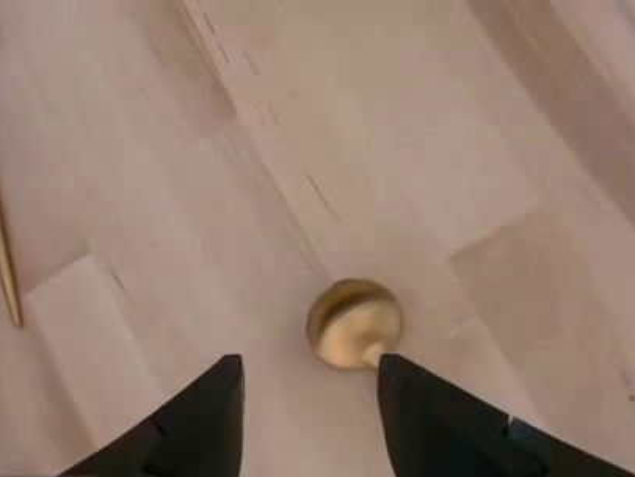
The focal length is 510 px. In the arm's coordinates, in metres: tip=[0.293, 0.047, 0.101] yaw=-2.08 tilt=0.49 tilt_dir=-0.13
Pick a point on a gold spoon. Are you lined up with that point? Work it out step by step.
Gold spoon: pixel (356, 314)
Going straight down, the gripper lands at: (345, 353)
Offset right in the picture ~ 0.005 m
Offset up in the picture ~ 0.016 m
Picture right, in the arm's axes = (cos(yaw), sin(yaw)) = (cos(-2.08), sin(-2.08)) = (-0.487, -0.873)
Picture up, in the arm's axes = (-sin(yaw), cos(yaw)) = (0.873, -0.487)
Move = offset right * picture right + offset up * picture up = 0.005 * (-0.487, -0.873) + 0.016 * (0.873, -0.487) = (0.012, -0.012) m
Target = tip + move = (0.293, 0.047) + (0.012, -0.012) = (0.305, 0.035) m
Distance to move = sqrt(0.012**2 + (-0.012)**2) = 0.017 m
Lined up (within 0.02 m)? 0.017 < 0.02, so yes
